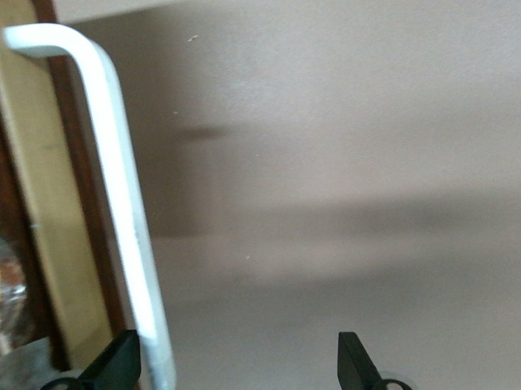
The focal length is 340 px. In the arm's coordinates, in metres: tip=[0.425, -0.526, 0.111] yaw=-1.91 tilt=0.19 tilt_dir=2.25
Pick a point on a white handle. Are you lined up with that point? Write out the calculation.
White handle: pixel (41, 39)
Spot straight below the gripper: (263, 250)
Error right in the image ~ -0.074 m
Error up in the image ~ 0.136 m
Image right, in the arm's axes = (cos(yaw), sin(yaw)) = (cos(-1.91), sin(-1.91)) = (-0.333, -0.943)
Image up, in the arm's axes = (-sin(yaw), cos(yaw)) = (0.943, -0.333)
Move = error right * image right + error up * image up = -0.074 * (-0.333, -0.943) + 0.136 * (0.943, -0.333) = (0.153, 0.024) m
Target = tip + move = (0.425, -0.526) + (0.153, 0.024) = (0.578, -0.502) m
Length of the move = sqrt(0.153**2 + 0.024**2) = 0.155 m
Lined up (within 0.02 m)? 0.155 >= 0.02, so no
